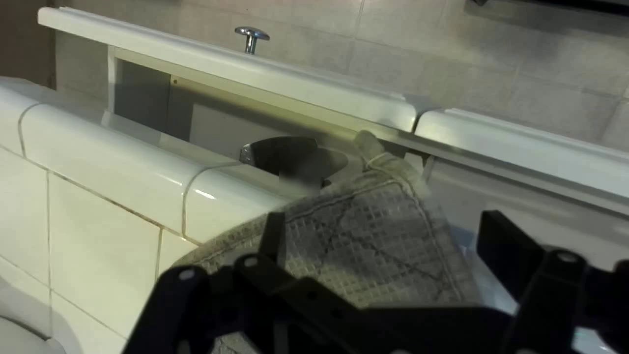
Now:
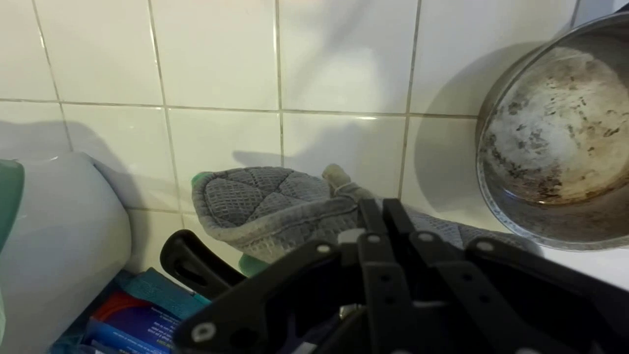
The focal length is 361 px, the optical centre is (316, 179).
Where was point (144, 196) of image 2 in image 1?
out of view
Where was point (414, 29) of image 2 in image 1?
out of view
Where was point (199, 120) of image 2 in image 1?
out of view
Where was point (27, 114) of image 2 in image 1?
[15, 275]
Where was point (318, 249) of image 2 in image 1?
on the gripper
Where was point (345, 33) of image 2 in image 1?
out of view
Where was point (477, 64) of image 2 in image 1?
out of view
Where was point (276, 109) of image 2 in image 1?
out of view
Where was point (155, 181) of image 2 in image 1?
out of view
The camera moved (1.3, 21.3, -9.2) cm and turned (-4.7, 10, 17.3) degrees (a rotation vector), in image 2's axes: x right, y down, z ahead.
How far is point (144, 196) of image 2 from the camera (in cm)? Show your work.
In image 1: out of view, so can't triangulate
Estimated depth: about 38.9 cm
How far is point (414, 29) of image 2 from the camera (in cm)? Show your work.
In image 1: out of view, so can't triangulate
Estimated depth: about 28.7 cm
